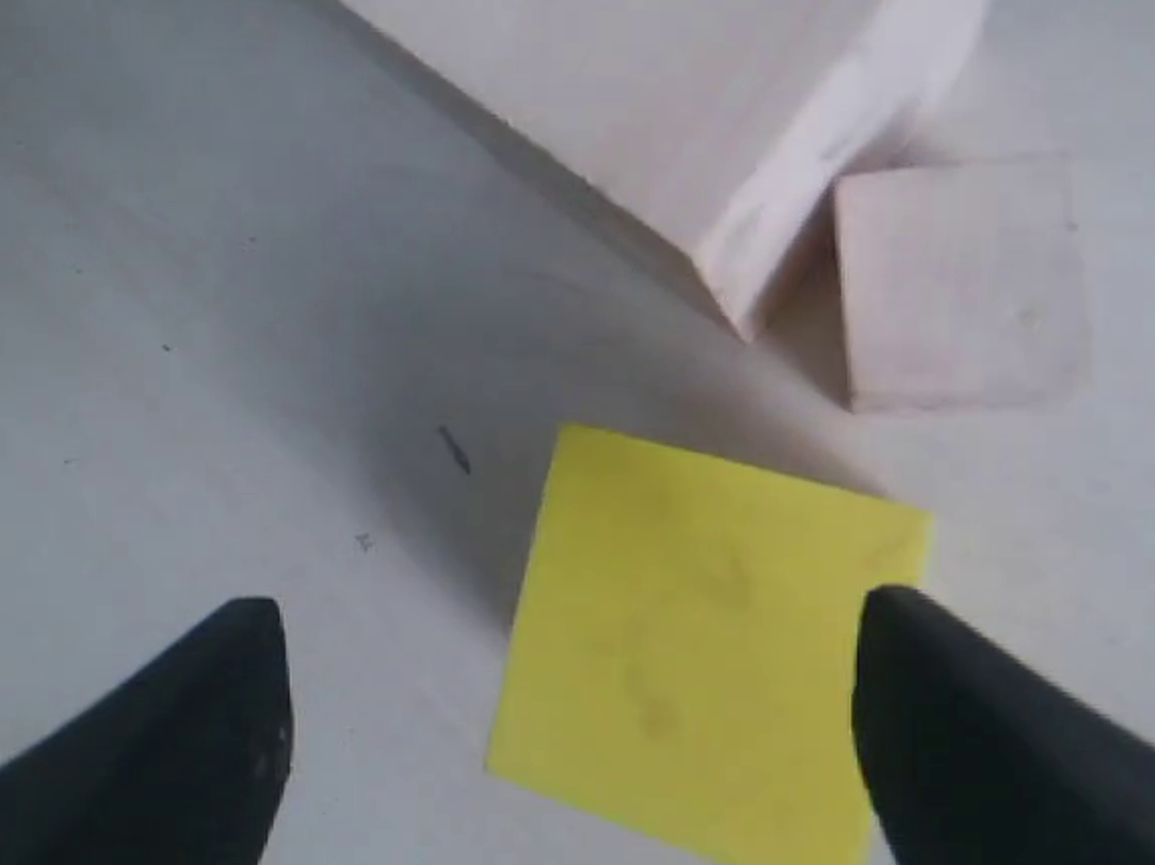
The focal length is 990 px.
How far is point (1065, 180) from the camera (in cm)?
16.8
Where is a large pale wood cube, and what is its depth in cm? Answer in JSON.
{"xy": [705, 81], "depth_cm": 14.6}
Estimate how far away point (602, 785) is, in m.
0.159
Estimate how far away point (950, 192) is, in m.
0.174
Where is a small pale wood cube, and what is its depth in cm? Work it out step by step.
Position in the image: (962, 296)
Opposite edges: (952, 167), (973, 408)
Span in the image = sqrt((973 - 952)^2 + (408 - 167)^2) = 242 px
Physical span: about 4.2 cm
Distance = focal length * physical span / span in the image = 990 * 4.2 / 242 = 17.2 cm
